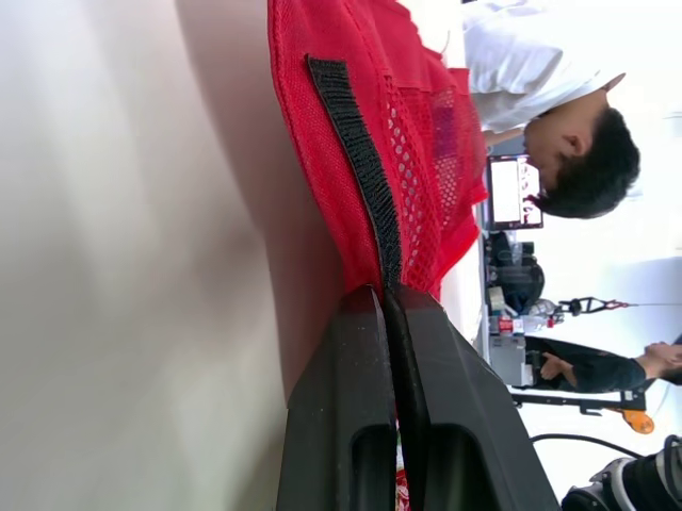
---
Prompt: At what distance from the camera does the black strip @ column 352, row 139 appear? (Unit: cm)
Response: Roughly 9.5 cm

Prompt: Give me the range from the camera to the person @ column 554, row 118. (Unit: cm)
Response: Roughly 89.9 cm

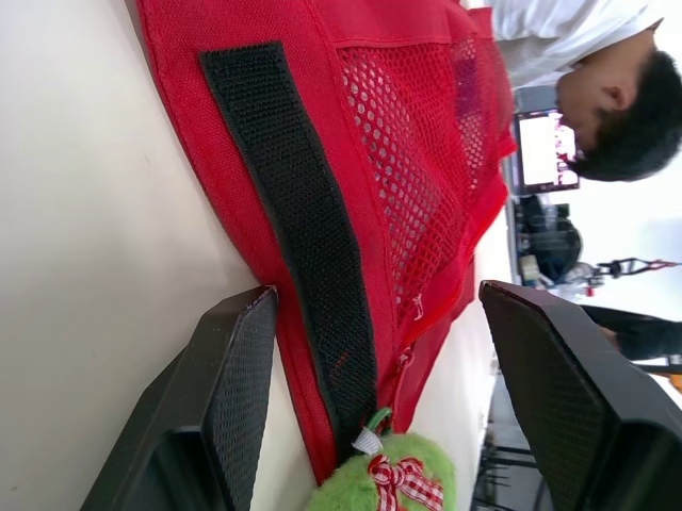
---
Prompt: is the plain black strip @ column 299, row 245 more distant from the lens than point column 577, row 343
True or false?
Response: True

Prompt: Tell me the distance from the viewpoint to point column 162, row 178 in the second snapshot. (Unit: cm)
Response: Roughly 8.4 cm

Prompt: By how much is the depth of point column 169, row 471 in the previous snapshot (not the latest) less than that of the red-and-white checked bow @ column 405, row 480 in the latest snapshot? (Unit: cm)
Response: 2.9 cm

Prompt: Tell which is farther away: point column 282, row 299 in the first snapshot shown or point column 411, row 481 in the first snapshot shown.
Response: Point column 282, row 299 in the first snapshot shown

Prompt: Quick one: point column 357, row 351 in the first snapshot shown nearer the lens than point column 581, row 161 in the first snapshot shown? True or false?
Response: True

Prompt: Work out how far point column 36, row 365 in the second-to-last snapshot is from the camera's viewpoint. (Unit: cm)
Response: Roughly 6.1 cm

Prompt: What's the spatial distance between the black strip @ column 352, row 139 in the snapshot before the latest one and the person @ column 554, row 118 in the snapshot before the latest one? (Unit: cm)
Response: Roughly 96.6 cm

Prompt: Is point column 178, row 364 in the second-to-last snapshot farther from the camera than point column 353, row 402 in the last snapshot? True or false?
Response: False

